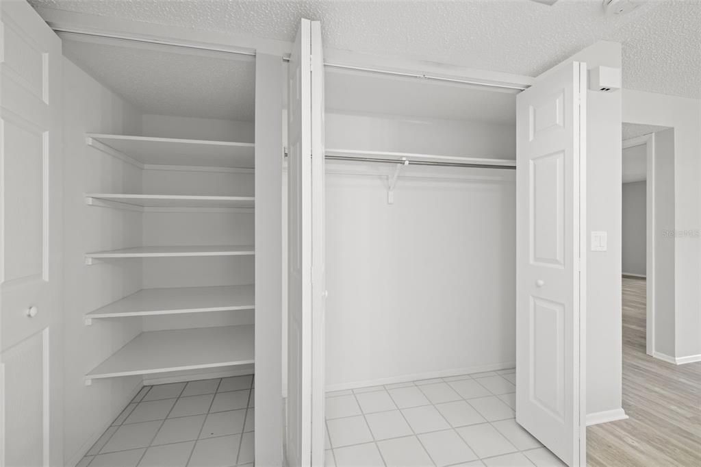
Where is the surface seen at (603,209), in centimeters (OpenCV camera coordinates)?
(156, -15, 204)

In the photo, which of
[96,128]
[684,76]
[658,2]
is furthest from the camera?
[684,76]

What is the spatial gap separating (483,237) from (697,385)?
1930 millimetres

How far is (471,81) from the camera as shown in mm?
2062

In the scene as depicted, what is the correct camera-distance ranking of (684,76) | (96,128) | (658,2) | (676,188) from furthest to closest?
(676,188), (684,76), (96,128), (658,2)

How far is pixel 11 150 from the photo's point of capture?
1.24m

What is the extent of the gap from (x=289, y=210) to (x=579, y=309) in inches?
62.7

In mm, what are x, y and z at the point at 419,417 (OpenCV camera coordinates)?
(469, 1241, 2242)

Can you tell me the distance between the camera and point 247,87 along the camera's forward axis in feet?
7.00

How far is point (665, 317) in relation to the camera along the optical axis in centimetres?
308

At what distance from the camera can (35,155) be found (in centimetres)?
139

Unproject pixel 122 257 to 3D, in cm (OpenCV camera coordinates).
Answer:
(-143, 15, 209)

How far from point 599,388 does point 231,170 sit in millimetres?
3009

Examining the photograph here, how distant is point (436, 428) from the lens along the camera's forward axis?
2111 mm

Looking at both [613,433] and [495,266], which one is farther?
[495,266]

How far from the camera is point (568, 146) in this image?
1716 mm

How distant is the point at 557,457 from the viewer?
5.91 ft

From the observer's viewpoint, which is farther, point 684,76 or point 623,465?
point 684,76

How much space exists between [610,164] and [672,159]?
5.24ft

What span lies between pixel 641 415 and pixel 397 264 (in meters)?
1.88

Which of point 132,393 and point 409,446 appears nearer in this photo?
point 409,446

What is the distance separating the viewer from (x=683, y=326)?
9.93ft

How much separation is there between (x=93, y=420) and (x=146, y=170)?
1.75m
